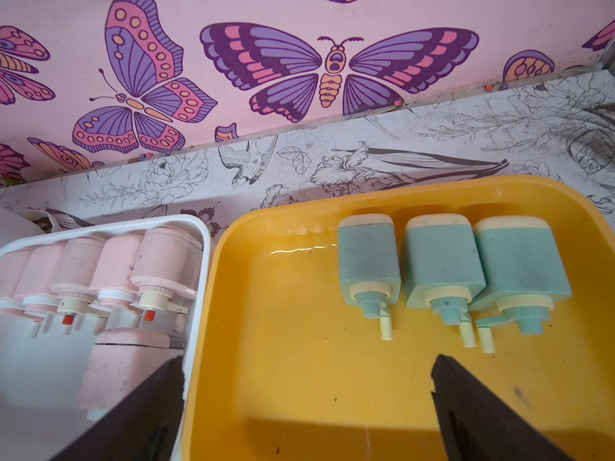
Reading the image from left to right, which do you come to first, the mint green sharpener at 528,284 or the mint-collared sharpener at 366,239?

the mint-collared sharpener

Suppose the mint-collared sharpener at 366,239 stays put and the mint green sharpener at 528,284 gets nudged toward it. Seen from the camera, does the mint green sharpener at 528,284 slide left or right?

left

